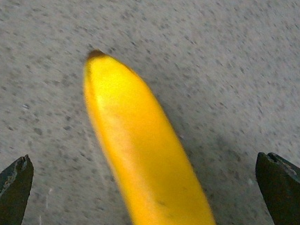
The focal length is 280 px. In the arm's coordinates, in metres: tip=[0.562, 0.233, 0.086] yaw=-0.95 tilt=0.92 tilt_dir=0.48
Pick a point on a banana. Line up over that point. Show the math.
Banana: pixel (134, 138)
Spot straight below the gripper: (127, 166)
Error right in the image ≈ 0.002 m
Error up in the image ≈ 0.012 m
Image right, in the arm's axes = (cos(yaw), sin(yaw)) = (cos(-0.95), sin(-0.95)) = (0.582, -0.813)
Image up, in the arm's axes = (-sin(yaw), cos(yaw)) = (0.813, 0.582)
Move = error right * image right + error up * image up = 0.002 * (0.582, -0.813) + 0.012 * (0.813, 0.582) = (0.011, 0.005) m
New position = tip + move = (0.562, 0.233) + (0.011, 0.005) = (0.573, 0.238) m
Length of the move = sqrt(0.011^2 + 0.005^2) = 0.012 m
Lined up to begin with (within 0.02 m)? 0.012 < 0.02, so yes
